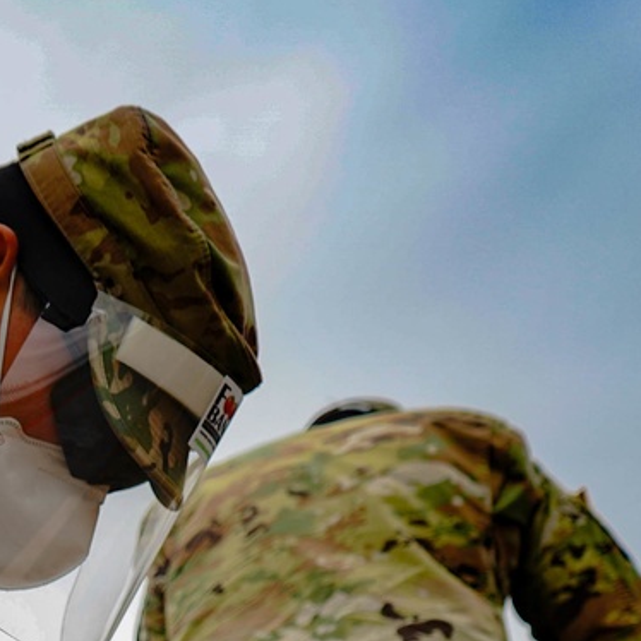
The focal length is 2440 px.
Q1. At what distance from the camera does the camouflage patrol cap at (132, 263) appear?
A1. 166 cm.

